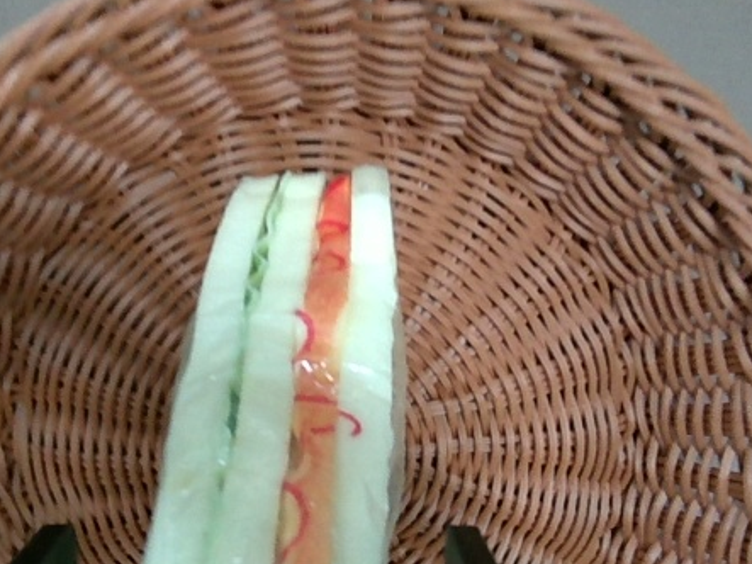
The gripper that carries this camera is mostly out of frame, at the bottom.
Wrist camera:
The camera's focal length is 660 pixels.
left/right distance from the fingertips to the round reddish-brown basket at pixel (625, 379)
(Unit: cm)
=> right 11.8
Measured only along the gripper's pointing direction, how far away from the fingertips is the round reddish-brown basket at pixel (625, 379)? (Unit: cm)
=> 6.3
